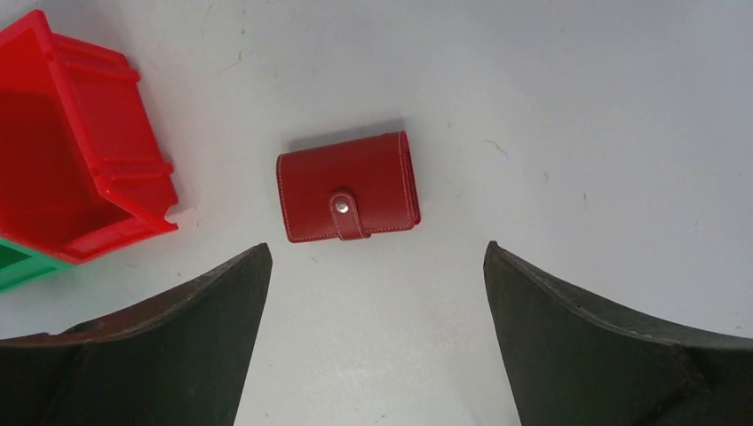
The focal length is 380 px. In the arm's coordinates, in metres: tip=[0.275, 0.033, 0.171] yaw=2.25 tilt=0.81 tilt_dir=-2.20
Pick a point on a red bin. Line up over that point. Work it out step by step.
Red bin: at (84, 77)
Going straight down, the gripper lands at: (429, 210)
Error right in the image: about -0.261 m
Error up in the image: about 0.102 m
Image right, in the arm's axes = (cos(yaw), sin(yaw)) = (cos(2.25), sin(2.25)) = (-0.628, 0.778)
Image up, in the arm's axes = (-sin(yaw), cos(yaw)) = (-0.778, -0.628)
Move = error right * image right + error up * image up = -0.261 * (-0.628, 0.778) + 0.102 * (-0.778, -0.628) = (0.085, -0.267) m
Target = tip + move = (0.275, 0.033) + (0.085, -0.267) = (0.360, -0.234) m
Distance to move = sqrt(0.085^2 + (-0.267)^2) = 0.280 m
Lined up before the move (within 0.02 m)? 0.280 >= 0.02, so no
